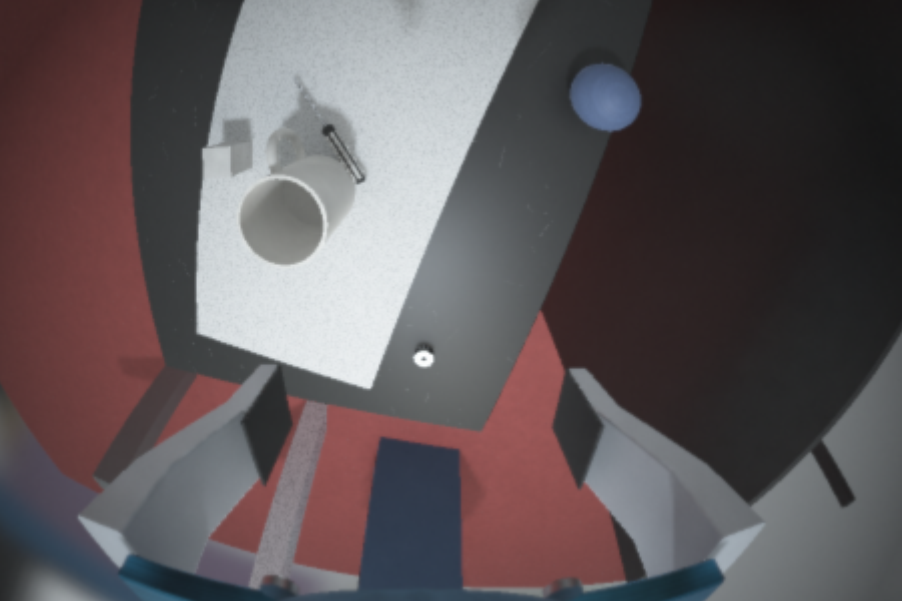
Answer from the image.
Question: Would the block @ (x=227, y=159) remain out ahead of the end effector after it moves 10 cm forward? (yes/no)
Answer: yes

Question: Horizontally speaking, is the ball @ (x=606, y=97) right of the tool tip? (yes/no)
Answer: yes

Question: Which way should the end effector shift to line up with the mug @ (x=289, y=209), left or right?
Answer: left

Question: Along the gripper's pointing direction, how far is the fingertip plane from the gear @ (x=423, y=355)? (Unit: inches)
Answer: around 12.9 in

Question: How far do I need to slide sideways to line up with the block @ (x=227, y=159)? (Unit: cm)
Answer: left 19.1 cm

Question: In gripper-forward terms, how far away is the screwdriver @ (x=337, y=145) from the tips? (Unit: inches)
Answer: around 11.0 in

